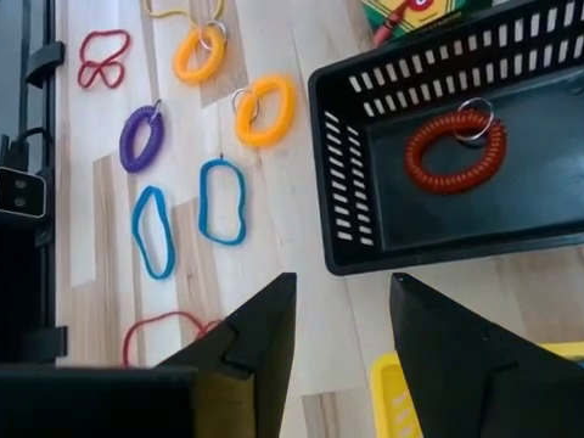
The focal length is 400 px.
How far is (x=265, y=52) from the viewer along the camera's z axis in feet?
1.005

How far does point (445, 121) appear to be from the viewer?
220mm

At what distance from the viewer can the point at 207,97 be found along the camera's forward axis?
0.325 metres

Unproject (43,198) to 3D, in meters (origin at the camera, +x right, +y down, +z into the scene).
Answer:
(-0.236, -0.019, 0.380)

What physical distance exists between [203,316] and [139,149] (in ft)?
0.537

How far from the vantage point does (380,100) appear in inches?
9.07

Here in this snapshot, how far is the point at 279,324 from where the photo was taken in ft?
0.246

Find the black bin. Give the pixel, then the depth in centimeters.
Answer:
(336, 135), 22.2 centimeters

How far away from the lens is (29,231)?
1.288ft

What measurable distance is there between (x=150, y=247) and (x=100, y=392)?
0.994 feet

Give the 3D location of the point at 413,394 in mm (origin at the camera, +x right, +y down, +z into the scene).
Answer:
(27, 39, 86)

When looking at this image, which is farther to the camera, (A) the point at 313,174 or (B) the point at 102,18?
(B) the point at 102,18

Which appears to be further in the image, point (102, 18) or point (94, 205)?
point (102, 18)

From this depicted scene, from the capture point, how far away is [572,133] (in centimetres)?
19.8

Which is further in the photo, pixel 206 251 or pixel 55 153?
pixel 55 153

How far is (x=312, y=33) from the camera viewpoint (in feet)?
0.951

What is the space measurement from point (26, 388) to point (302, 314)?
221 millimetres

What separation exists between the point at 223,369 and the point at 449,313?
0.046m
